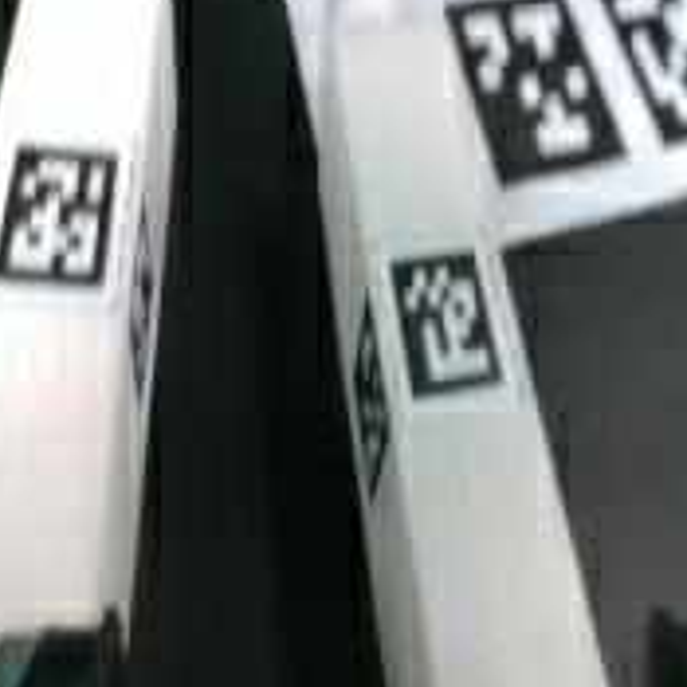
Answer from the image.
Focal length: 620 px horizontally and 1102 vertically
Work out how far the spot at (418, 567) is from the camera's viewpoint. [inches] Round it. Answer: The spot at (418, 567) sits about 4 inches away.
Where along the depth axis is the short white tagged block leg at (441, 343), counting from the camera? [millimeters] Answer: Around 126 millimeters.
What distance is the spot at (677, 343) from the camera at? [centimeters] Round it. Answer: About 17 centimeters.
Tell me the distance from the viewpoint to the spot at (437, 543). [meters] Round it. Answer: 0.11 meters.
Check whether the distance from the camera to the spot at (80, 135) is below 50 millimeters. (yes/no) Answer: No
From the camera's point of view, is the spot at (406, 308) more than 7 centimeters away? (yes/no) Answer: Yes
